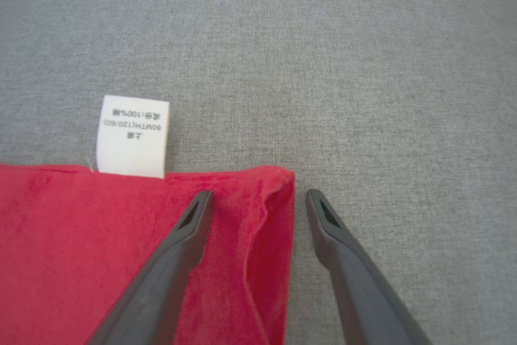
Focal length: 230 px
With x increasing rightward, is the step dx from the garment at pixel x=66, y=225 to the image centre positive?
Yes.

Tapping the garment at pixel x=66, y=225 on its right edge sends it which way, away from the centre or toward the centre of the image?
Away from the centre.

